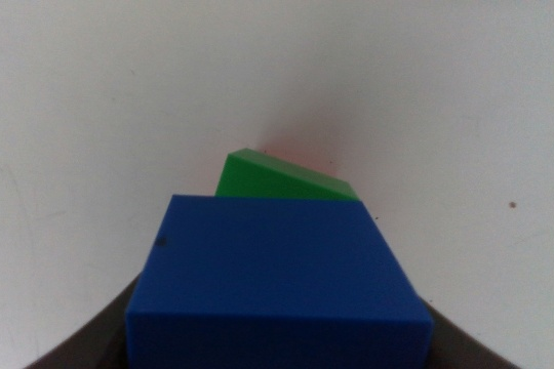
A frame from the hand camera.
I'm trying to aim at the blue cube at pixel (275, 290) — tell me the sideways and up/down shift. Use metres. 0.001m to the right; 0.018m up
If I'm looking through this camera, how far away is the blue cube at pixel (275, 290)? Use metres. 0.094m
